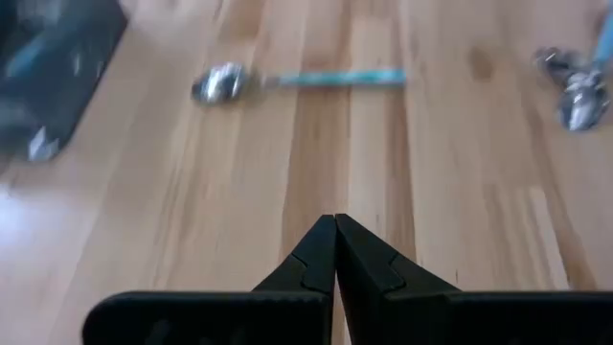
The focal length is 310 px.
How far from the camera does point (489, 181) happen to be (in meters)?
0.210

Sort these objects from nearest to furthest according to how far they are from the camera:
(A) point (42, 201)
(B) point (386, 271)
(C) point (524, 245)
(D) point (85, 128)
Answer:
(B) point (386, 271) → (C) point (524, 245) → (A) point (42, 201) → (D) point (85, 128)

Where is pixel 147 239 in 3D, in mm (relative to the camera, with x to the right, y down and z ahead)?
(-108, 43, 208)

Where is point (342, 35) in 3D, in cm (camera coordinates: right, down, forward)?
(3.1, -12.7, 28.2)

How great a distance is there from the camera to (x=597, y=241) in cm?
18.8

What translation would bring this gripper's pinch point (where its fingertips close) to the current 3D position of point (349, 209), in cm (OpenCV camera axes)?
(1.7, 0.4, 9.9)

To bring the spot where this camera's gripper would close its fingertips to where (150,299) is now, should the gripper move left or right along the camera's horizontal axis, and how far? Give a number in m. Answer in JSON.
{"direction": "left", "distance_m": 0.028}

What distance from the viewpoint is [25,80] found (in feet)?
0.679

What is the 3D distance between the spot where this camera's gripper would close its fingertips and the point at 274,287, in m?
0.055

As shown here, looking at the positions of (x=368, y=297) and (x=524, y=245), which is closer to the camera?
(x=368, y=297)

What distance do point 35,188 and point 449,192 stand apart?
0.302 metres

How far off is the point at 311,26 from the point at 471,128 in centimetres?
17.0

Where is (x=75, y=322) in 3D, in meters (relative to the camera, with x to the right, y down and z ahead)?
(-0.143, 0.090, 0.187)

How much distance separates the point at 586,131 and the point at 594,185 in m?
0.044

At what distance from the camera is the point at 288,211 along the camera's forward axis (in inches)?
8.29

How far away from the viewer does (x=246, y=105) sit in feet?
0.831

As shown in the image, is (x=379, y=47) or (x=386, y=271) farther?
(x=379, y=47)

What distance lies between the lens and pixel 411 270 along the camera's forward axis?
6.6 centimetres

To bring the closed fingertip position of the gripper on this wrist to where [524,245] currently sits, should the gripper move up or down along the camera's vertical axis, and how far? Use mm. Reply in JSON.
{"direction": "down", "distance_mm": 25}

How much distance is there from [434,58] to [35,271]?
0.335m

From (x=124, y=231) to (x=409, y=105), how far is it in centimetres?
22.8

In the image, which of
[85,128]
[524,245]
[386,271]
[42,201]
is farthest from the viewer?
[85,128]

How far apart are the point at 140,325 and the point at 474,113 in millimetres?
256

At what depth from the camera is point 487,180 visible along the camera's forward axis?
211mm

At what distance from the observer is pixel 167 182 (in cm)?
22.7

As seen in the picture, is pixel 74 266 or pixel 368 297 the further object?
pixel 74 266

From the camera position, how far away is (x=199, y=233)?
0.208m
